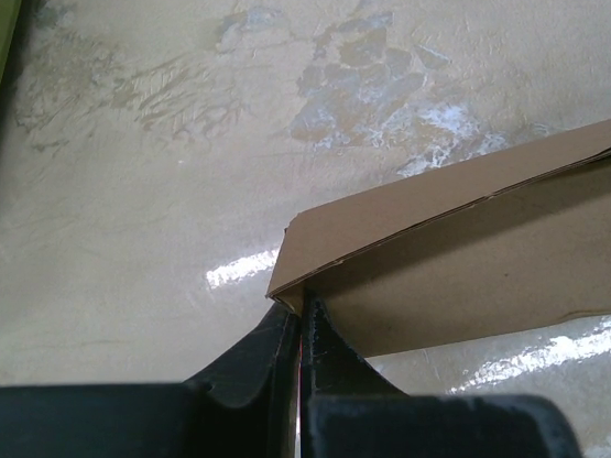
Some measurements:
The spot at pixel (x=30, y=268) lies at roughly 0.30 m from the camera.
The camera is separated from the spot at pixel (x=19, y=229) by 0.30 m.
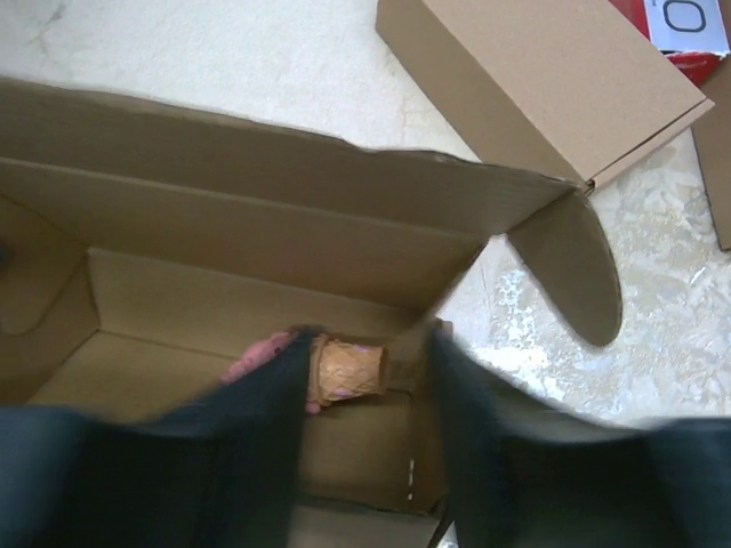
The spot at pixel (x=519, y=313) lies at roughly 0.25 m from the camera.
The camera is separated from the spot at pixel (x=311, y=81) by 0.29 m.
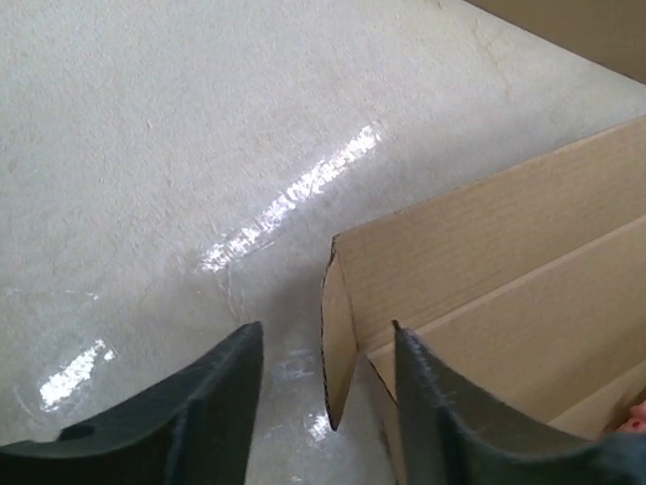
The spot at pixel (x=174, y=62) lies at roughly 0.20 m from the camera.
The camera is separated from the spot at pixel (x=579, y=87) by 0.25 m.
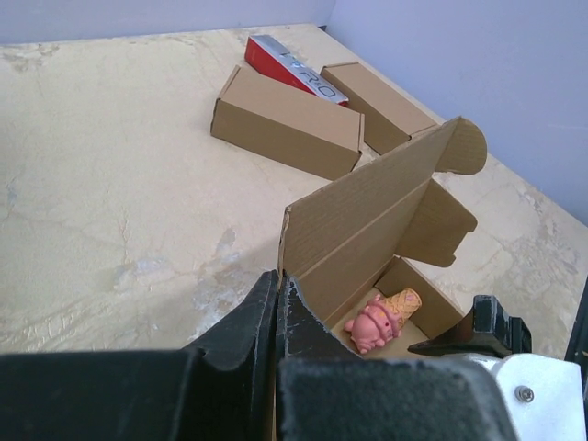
The spot at pixel (x=74, y=309) lies at roughly 0.27 m from the camera.
The camera is separated from the spot at pixel (x=115, y=91) by 0.44 m.
